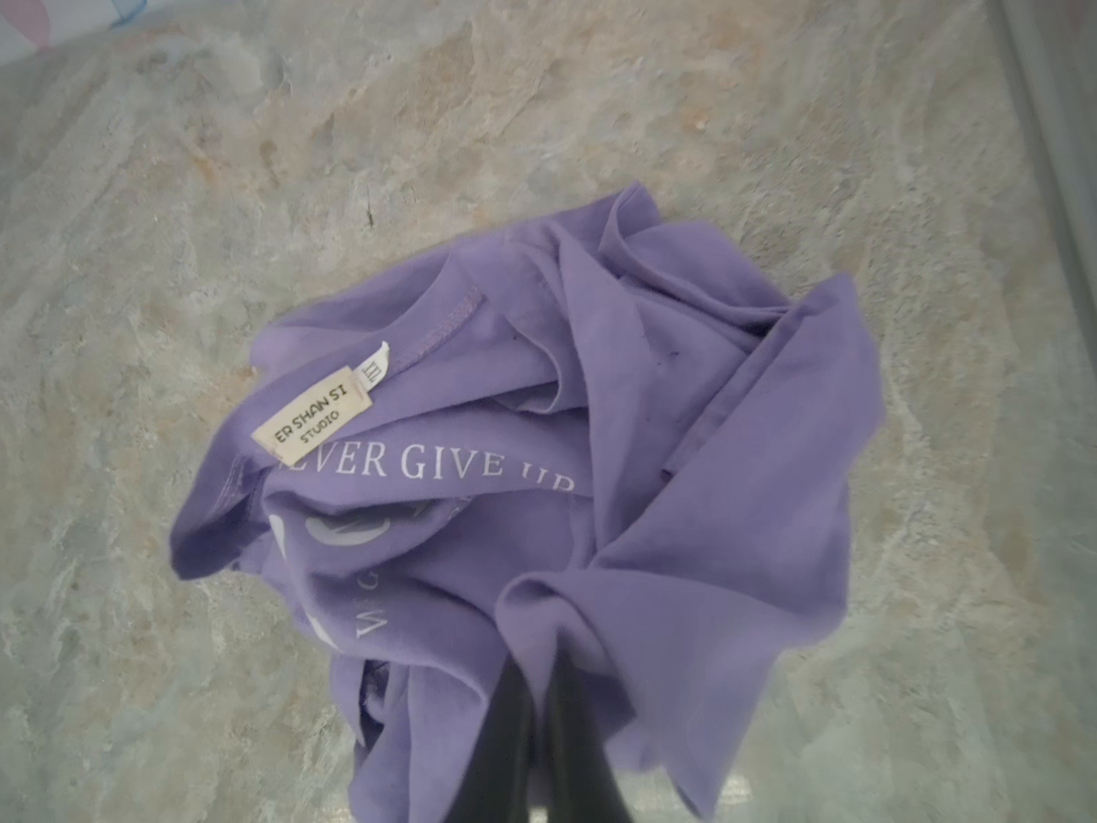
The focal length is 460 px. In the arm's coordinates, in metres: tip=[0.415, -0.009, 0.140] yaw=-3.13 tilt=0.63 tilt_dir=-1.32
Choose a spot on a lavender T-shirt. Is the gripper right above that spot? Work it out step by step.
Lavender T-shirt: pixel (626, 440)
Spot straight below the gripper: (531, 674)
Gap right in the image ≈ 0.022 m
Gap up in the image ≈ 0.050 m
Image right, in the arm's axes = (cos(yaw), sin(yaw)) = (cos(-3.13), sin(-3.13)) = (-1.000, -0.012)
Image up, in the arm's axes = (-sin(yaw), cos(yaw)) = (0.012, -1.000)
Move = gap right * image right + gap up * image up = 0.022 * (-1.000, -0.012) + 0.050 * (0.012, -1.000) = (-0.021, -0.050) m
Goal = tip + move = (0.415, -0.009) + (-0.021, -0.050) = (0.394, -0.059) m
Length of the move = sqrt((-0.021)^2 + (-0.050)^2) = 0.054 m
Lined up (within 0.02 m)? 0.054 >= 0.02, so no
